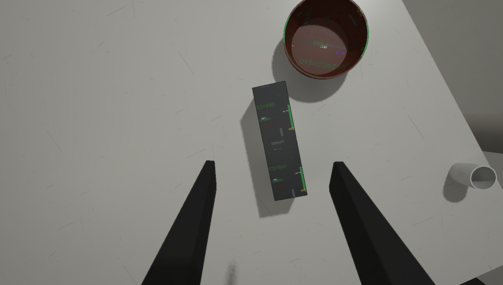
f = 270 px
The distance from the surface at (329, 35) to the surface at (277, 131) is 16.1 centimetres.
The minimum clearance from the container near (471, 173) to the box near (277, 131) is 19.7 centimetres.
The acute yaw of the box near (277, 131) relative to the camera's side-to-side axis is 79°.
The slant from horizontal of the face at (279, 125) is 0°.
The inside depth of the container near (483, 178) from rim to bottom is 3.8 centimetres.
